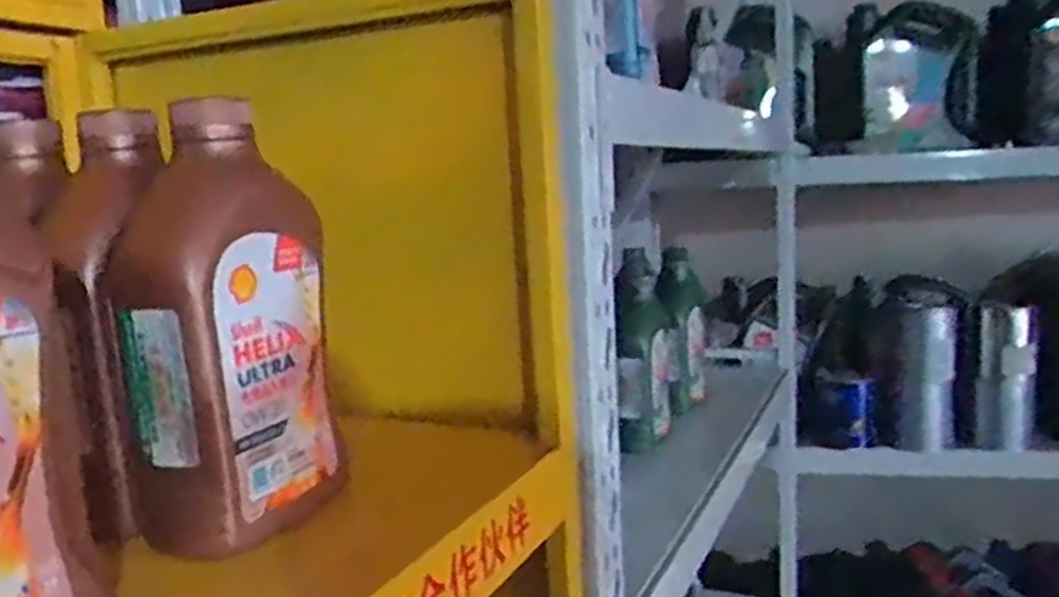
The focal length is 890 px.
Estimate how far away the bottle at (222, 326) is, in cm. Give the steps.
Edge pixels: (196, 99), (243, 551)
Actual span ≈ 23.3 cm
Span in pixels = sqrt((243 - 196)^2 + (551 - 99)^2) = 454 px
Distance = focal length * actual span / span in pixels = 890 * 23.3 / 454 = 45.7 cm
